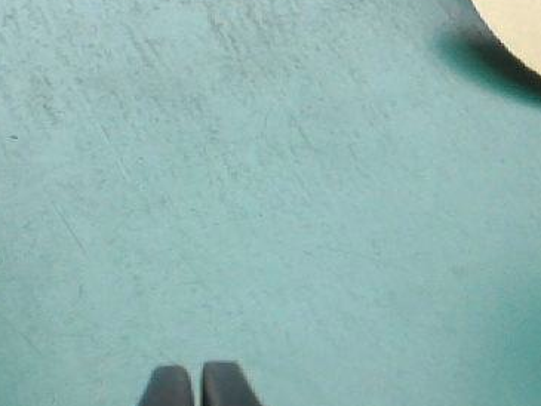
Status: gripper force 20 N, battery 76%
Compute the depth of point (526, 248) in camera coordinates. 15.2 inches
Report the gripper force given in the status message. The gripper force is 20 N.
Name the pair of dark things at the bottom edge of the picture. Gripper fingertips
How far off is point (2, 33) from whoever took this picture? 16.6 inches
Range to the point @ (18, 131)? 15.1 inches
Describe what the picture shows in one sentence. A worn, scratched blue-green surface fills most of the view, with two dark gripper fingertips at the bottom edge and part of a cream-coloured rounded object casting a shadow at the top right.
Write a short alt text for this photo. A scuffed teal surface with dark gripper tips at the bottom and a pale rounded object in the upper right corner.
